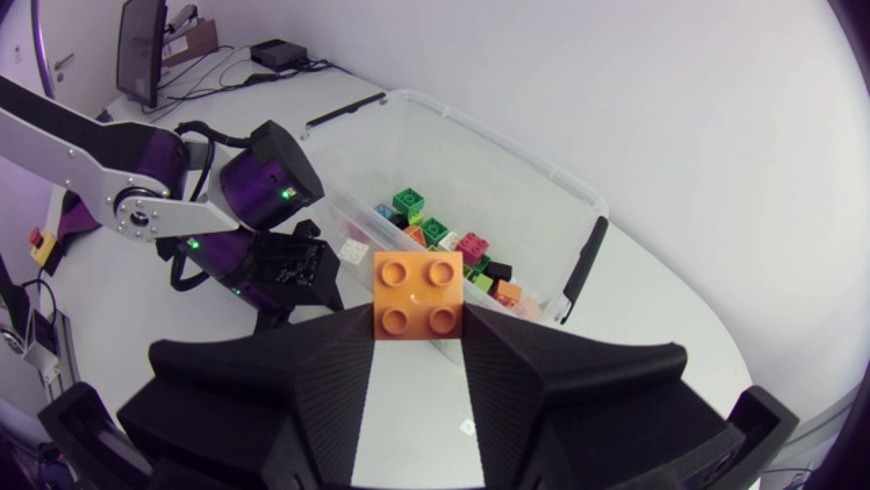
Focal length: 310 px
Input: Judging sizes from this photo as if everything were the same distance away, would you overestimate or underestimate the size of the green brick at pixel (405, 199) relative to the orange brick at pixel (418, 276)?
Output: underestimate
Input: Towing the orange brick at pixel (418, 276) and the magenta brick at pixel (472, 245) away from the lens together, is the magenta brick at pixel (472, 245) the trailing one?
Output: no
